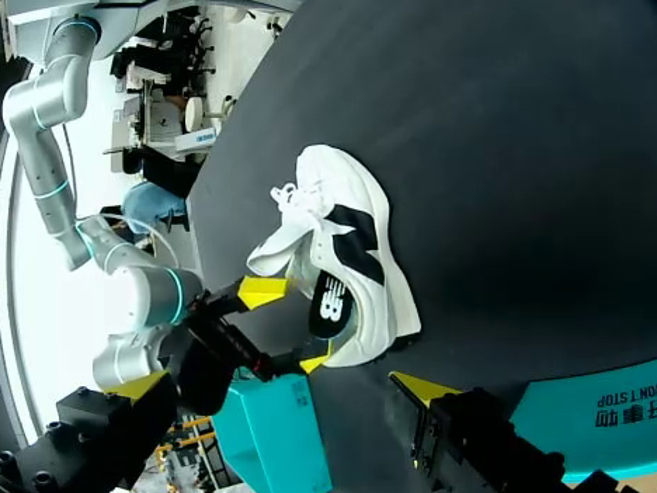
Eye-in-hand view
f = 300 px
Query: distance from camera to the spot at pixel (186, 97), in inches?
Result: 122.7 inches from the camera.
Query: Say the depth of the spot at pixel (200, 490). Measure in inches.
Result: The depth is 82.8 inches.
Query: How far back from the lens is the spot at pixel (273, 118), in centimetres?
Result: I'd estimate 54.2 centimetres.
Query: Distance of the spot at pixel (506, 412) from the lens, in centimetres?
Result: 24.4 centimetres, roughly.
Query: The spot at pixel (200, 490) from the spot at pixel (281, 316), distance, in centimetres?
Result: Roughly 308.0 centimetres in a straight line.
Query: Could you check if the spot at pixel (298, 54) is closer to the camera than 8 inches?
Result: no
